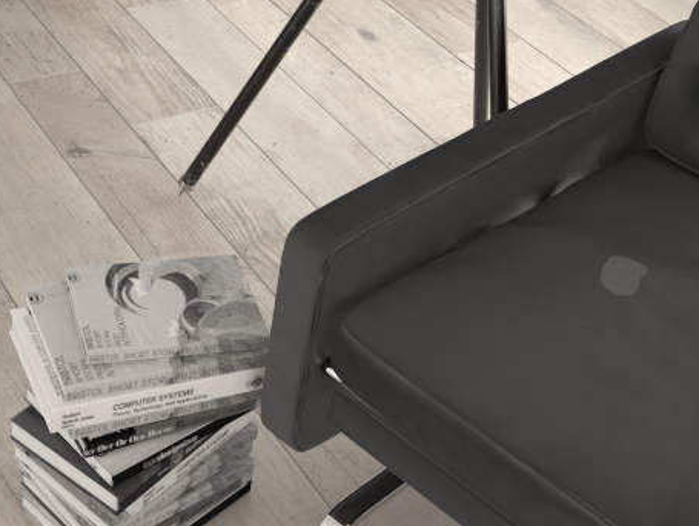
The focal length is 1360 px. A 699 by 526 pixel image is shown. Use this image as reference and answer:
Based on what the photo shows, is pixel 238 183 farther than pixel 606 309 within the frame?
Yes

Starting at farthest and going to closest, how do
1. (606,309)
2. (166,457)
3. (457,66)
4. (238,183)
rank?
(457,66)
(238,183)
(166,457)
(606,309)

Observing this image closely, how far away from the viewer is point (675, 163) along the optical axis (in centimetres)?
207

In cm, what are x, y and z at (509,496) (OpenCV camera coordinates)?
(17, 24, 150)

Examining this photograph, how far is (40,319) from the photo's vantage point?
1.77 meters

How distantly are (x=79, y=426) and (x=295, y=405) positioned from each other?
0.28 m

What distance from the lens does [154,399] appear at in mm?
1753

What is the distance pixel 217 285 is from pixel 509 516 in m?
0.52

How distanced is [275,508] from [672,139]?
2.59ft

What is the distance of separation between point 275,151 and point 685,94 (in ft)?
3.29

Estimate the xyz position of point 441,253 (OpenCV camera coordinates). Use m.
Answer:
(0.12, -0.01, 1.81)

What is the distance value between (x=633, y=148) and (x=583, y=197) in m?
0.25

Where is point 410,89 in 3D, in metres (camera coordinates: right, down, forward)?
(0.14, -0.39, 3.09)

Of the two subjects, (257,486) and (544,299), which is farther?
(257,486)

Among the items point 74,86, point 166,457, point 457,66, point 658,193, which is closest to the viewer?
point 166,457

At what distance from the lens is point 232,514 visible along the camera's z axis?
6.62 ft

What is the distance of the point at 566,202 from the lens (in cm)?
193

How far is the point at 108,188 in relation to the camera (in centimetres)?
260

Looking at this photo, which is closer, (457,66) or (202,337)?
(202,337)

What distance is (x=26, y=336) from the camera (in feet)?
5.83

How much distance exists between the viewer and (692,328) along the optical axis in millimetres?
1689

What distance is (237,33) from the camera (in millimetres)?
3174

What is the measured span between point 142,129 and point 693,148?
120 cm
